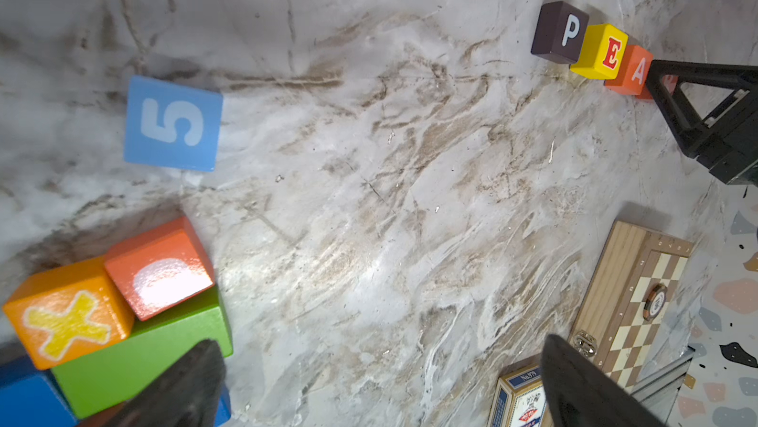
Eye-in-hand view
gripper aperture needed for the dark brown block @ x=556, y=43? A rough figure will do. ~32mm
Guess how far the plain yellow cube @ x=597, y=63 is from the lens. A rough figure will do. ~220mm
